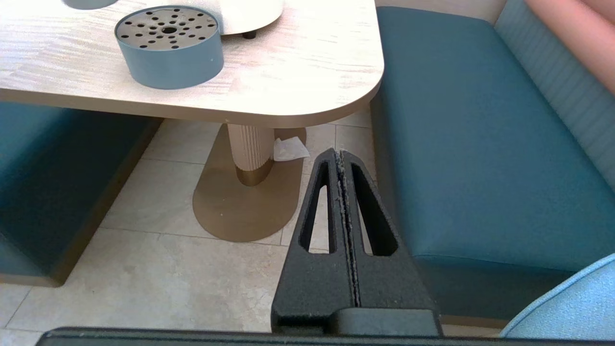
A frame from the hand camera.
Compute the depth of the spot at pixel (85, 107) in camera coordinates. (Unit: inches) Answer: 14.5 inches
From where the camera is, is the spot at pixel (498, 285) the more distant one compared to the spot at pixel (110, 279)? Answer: no
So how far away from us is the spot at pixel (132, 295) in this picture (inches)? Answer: 35.1 inches
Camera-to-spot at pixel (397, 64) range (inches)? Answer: 39.4 inches
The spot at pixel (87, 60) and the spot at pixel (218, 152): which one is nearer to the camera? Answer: the spot at pixel (87, 60)
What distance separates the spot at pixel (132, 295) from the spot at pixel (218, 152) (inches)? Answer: 23.6 inches
